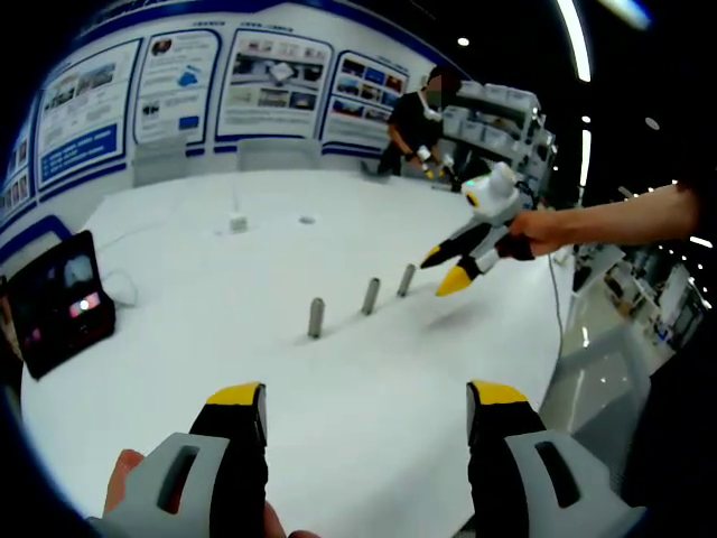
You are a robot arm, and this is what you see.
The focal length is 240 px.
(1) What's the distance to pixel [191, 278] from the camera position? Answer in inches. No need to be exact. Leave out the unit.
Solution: 12
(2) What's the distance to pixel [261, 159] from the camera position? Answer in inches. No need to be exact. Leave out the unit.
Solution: 35
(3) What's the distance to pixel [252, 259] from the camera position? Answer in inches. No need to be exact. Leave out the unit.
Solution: 15
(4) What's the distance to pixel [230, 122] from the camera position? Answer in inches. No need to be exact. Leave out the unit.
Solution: 56
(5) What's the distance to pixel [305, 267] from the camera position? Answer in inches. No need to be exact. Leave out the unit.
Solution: 15
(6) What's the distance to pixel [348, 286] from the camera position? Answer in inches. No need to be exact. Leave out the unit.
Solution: 15
